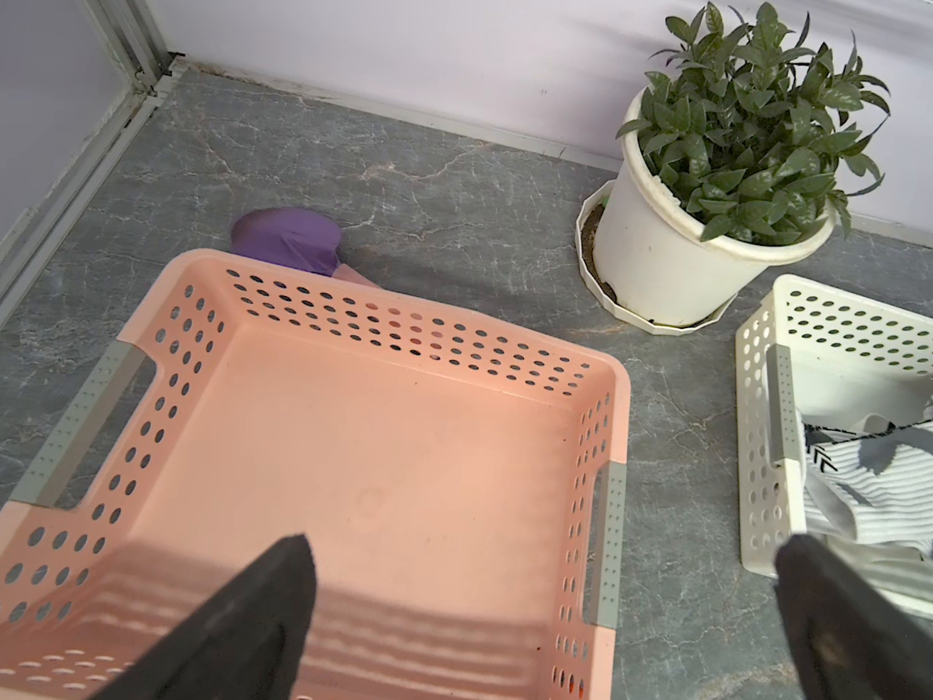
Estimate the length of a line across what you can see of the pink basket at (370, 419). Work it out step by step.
Physical size ≈ 30.3 cm
Edge pixels: (24, 477), (621, 508)
Size in pixels = √((621 - 24)² + (508 - 477)²) = 598 px
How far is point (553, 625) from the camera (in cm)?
31.1
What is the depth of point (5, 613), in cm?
22.1
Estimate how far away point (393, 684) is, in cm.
28.3
